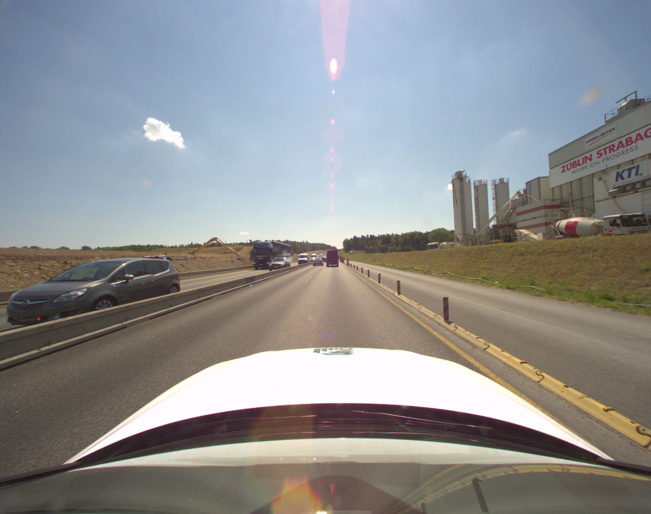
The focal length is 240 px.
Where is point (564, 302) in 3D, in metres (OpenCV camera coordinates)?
(7.53, 1.48, 7.81)

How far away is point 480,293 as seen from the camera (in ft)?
32.0

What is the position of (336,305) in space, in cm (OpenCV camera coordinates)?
(19, 156, 780)

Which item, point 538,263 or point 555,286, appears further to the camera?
point 538,263

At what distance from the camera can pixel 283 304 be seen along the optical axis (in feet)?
26.4

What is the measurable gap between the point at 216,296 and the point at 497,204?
222 ft

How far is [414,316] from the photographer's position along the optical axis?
6.10m

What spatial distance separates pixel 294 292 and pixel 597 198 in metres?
39.2

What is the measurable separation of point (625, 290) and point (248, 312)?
44.7ft

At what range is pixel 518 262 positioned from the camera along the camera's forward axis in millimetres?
16391

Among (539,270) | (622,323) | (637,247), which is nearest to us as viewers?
(622,323)

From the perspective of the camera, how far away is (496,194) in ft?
193

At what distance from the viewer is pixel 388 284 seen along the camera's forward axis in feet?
42.4

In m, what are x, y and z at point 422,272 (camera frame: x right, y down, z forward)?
(8.77, 1.59, 23.17)

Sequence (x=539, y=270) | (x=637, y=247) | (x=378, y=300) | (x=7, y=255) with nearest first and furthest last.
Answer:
(x=378, y=300) → (x=637, y=247) → (x=539, y=270) → (x=7, y=255)

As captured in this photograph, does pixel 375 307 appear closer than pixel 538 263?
Yes

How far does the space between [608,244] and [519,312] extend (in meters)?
10.5

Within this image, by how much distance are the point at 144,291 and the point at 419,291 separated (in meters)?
9.86

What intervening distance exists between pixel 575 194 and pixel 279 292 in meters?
47.3

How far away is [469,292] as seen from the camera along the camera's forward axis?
33.4ft

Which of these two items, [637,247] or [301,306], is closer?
[301,306]

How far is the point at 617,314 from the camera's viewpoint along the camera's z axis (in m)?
6.19

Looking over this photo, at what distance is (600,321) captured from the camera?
219 inches
